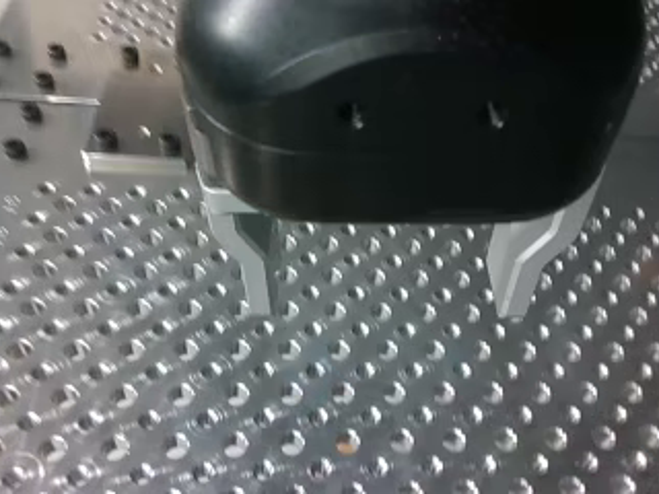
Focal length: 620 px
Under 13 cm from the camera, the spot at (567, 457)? nope
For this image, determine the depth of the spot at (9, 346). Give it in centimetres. 23.6
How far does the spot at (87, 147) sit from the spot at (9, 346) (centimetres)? 11.4
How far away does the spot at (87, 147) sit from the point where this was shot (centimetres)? 31.1
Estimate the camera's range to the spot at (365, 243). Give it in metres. 0.296
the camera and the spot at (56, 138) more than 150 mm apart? yep
